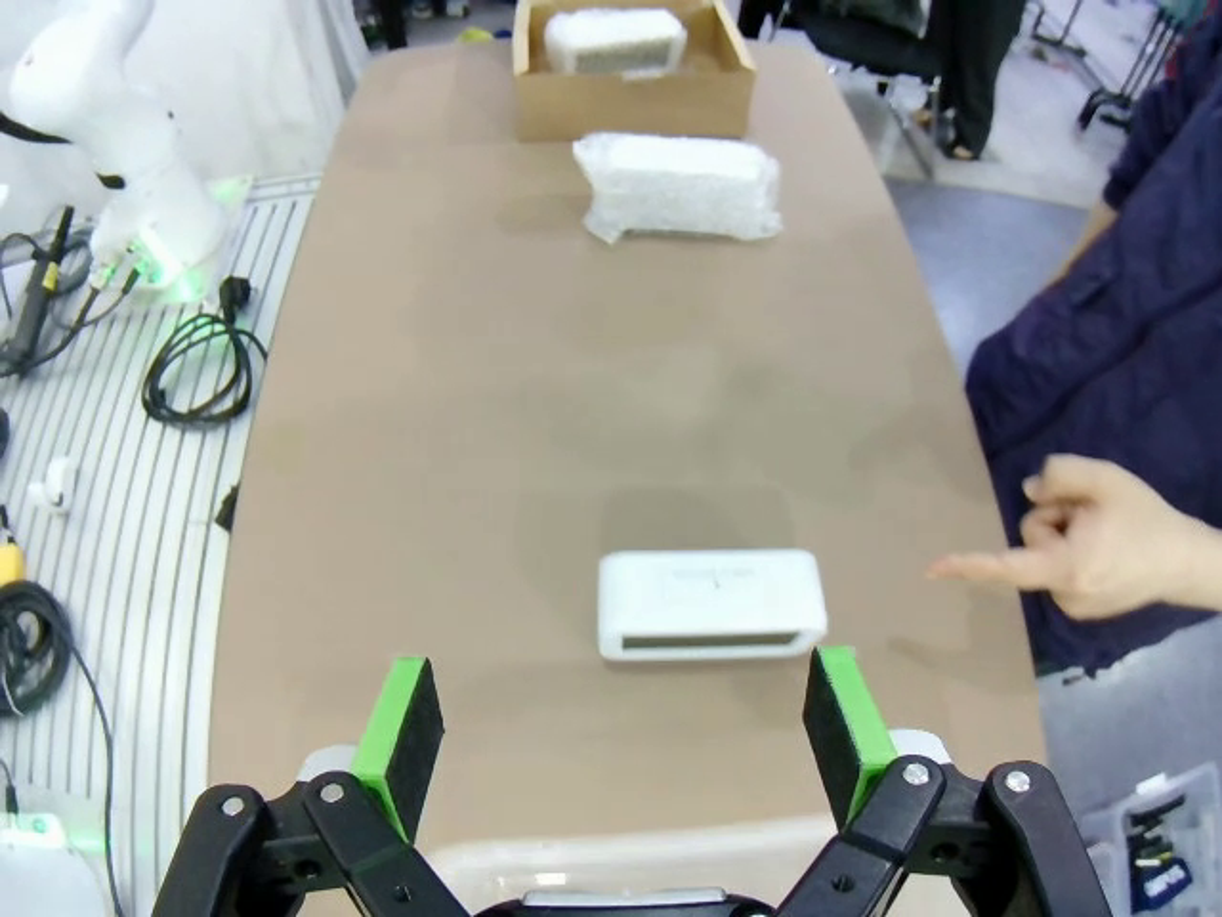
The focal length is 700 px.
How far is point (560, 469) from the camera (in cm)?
50.5
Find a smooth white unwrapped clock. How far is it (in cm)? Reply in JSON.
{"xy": [711, 602], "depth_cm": 38.9}
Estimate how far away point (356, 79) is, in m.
1.891
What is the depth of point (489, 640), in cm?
44.7
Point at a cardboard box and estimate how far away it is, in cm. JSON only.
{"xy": [631, 106], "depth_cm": 64.1}
